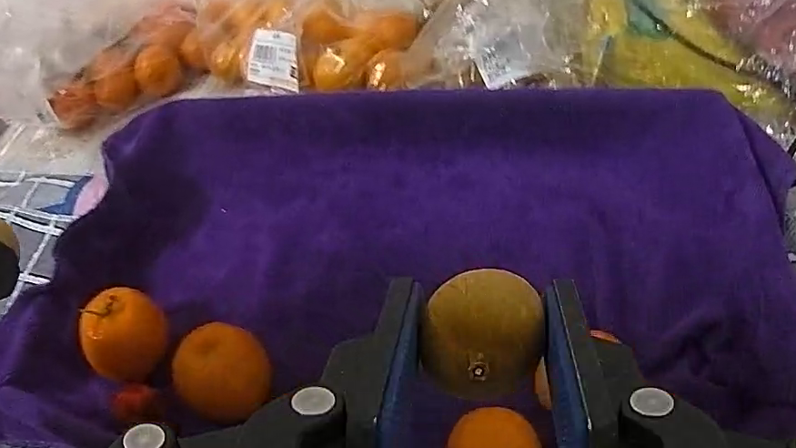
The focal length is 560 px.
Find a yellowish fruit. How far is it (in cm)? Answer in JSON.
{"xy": [483, 332], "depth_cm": 10.3}
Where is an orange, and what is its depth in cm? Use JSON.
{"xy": [221, 361], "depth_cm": 18.5}
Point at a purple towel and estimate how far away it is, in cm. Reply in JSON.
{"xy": [267, 214], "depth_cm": 27.9}
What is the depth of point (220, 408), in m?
0.181
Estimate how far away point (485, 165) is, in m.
0.288
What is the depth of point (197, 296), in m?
0.242
